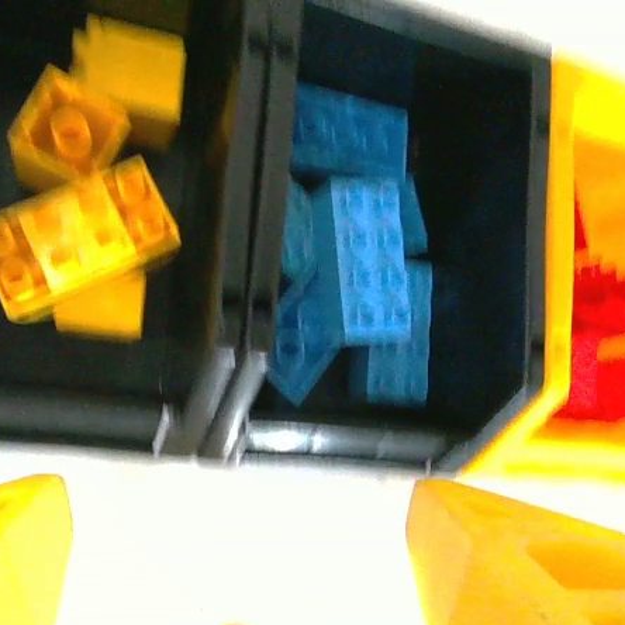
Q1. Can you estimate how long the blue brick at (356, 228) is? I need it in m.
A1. around 0.069 m

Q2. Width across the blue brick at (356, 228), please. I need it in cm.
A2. 3.5 cm, roughly.

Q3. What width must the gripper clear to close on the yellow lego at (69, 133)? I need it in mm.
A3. Probably around 35 mm.

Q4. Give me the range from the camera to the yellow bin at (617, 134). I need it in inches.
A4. Looks like 10.7 in.

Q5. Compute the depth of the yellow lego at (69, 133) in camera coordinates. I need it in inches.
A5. Close to 7.9 in.

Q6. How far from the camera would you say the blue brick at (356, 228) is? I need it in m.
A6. Around 0.225 m.

